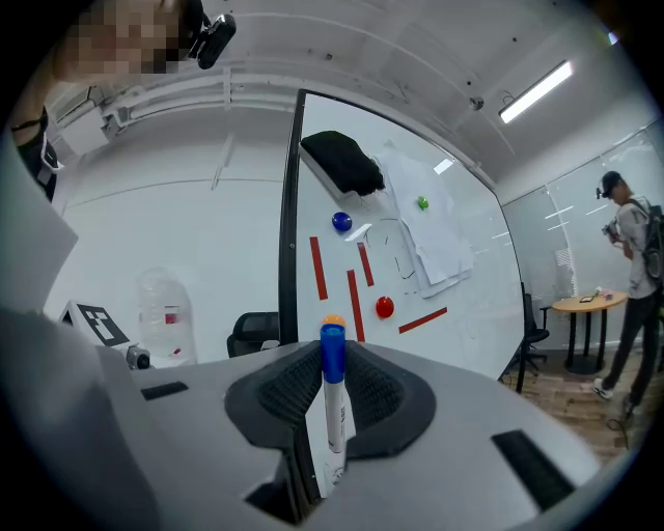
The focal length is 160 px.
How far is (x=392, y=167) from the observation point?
0.292 meters

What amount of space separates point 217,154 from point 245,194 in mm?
621

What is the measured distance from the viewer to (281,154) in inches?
51.15

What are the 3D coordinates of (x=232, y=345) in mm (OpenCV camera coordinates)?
(-591, 480, 763)

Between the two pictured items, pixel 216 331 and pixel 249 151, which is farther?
pixel 249 151

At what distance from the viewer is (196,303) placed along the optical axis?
812 millimetres

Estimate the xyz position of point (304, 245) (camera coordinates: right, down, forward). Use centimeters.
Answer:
(-3.7, -2.4, 19.5)

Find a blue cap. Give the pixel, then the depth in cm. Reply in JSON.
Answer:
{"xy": [332, 355], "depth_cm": 10.1}

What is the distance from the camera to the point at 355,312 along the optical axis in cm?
19.7

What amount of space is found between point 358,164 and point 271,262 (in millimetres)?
967

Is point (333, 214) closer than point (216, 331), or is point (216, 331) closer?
point (333, 214)

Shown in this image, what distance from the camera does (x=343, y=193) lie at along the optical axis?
8.25 inches

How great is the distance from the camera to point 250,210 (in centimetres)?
108.3

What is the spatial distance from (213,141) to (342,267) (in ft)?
6.441

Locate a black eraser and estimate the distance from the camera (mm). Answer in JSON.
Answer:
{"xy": [342, 162], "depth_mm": 191}

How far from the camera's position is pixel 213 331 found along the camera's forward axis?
0.804m

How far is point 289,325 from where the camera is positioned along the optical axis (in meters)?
0.167

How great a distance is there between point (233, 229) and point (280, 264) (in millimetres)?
1088

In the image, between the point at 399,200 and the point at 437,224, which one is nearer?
the point at 399,200

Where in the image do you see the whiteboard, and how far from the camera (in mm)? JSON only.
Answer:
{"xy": [358, 283], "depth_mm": 207}
